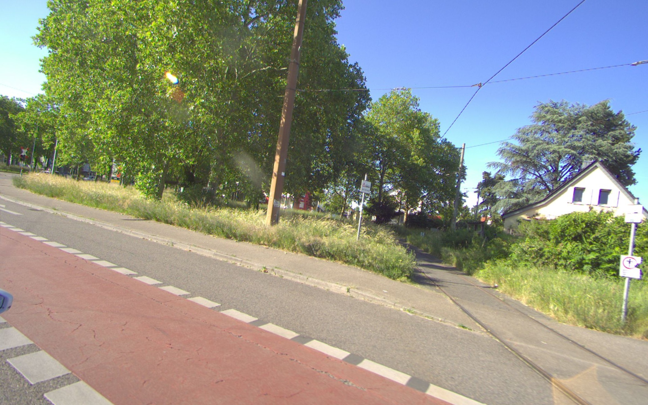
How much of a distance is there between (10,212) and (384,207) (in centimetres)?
3727

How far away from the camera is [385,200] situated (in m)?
44.9

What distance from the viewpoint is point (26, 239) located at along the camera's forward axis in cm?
762

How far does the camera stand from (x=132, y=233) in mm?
10810

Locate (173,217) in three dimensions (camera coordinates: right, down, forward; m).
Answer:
(-6.00, 0.23, 13.19)

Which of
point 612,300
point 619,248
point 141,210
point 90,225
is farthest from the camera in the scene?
point 141,210

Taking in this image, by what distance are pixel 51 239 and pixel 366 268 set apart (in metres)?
7.96

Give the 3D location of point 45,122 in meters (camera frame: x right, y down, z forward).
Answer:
(-31.18, -9.58, 37.05)

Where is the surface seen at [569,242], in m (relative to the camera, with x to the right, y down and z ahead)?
(8.30, 1.01, 11.34)

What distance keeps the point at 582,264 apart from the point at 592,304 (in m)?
5.06

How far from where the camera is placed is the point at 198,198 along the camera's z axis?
57.3 ft

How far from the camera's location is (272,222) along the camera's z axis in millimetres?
12649

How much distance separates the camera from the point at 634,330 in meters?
6.30

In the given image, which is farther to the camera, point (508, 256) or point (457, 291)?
point (508, 256)

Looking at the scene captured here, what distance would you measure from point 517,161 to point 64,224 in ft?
138

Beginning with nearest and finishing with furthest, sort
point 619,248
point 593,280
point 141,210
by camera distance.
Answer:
point 593,280 → point 619,248 → point 141,210

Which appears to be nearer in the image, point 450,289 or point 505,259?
point 450,289

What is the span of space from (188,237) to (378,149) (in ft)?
124

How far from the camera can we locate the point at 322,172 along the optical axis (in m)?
33.4

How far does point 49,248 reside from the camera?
707cm

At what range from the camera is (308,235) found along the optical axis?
411 inches

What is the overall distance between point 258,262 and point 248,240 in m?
3.25

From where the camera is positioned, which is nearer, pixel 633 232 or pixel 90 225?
pixel 633 232
